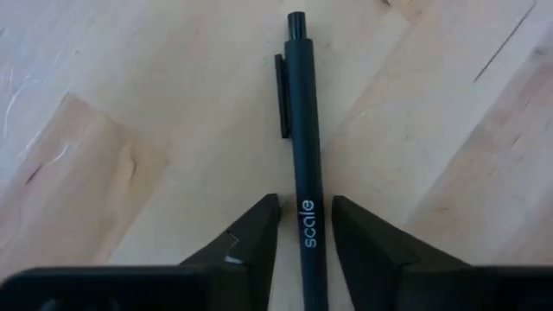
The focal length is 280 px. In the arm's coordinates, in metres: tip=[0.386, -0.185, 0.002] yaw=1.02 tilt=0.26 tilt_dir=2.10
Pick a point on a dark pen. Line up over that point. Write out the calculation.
Dark pen: at (301, 155)
Going straight down, the gripper lands at: (304, 207)
Error right in the image ≈ -0.004 m
Error up in the image ≈ 0.022 m
Image right, in the arm's axes = (cos(yaw), sin(yaw)) = (cos(1.02), sin(1.02)) = (0.523, 0.852)
Image up, in the arm's axes = (-sin(yaw), cos(yaw)) = (-0.852, 0.523)
Move = error right × image right + error up × image up = -0.004 × (0.523, 0.852) + 0.022 × (-0.852, 0.523) = (-0.021, 0.008) m
Goal = tip + move = (0.386, -0.185) + (-0.021, 0.008) = (0.365, -0.177) m
Distance to move = √((-0.021)² + 0.008²) = 0.022 m
Lined up to begin with (within 0.02 m)? 0.022 ≥ 0.02, so no
